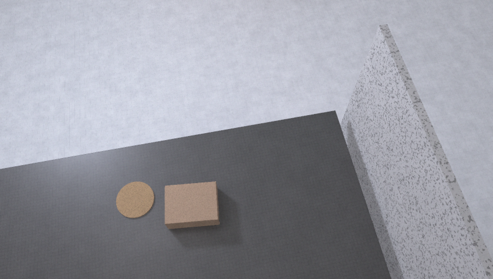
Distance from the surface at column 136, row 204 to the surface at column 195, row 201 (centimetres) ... 17.5 cm
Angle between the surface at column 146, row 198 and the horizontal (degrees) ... 0 deg
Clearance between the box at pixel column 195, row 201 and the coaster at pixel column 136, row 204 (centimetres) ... 3.9 cm
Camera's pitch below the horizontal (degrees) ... 63 deg
